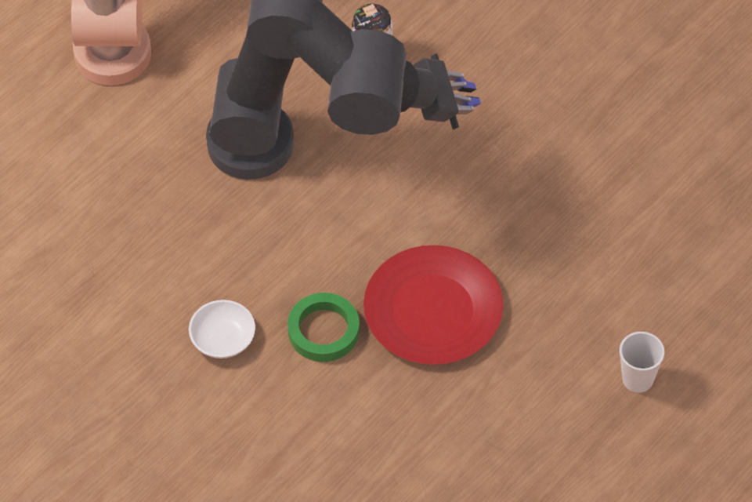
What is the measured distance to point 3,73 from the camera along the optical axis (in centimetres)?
442.5

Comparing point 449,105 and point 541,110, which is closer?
point 449,105

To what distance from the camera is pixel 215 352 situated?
412.8cm

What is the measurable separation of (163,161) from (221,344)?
35.7 cm

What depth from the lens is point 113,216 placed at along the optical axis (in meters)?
4.272

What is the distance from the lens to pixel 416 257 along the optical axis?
4.208 meters

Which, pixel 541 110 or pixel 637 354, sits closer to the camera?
pixel 637 354

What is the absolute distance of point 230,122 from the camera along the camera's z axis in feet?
13.764

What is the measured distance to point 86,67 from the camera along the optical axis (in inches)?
172.77

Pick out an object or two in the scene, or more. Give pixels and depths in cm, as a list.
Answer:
- bowl (222,329): 415.3 cm
- cup (640,360): 409.9 cm

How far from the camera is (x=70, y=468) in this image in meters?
4.030

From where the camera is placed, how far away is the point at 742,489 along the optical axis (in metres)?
4.001

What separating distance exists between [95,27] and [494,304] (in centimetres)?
78.1

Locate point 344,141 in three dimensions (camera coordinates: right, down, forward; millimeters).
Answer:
(-51, -175, 4345)

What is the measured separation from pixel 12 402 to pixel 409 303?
2.045 ft

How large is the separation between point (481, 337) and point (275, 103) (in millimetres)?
488

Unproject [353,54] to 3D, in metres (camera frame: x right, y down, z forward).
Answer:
(-0.033, -0.287, 3.960)
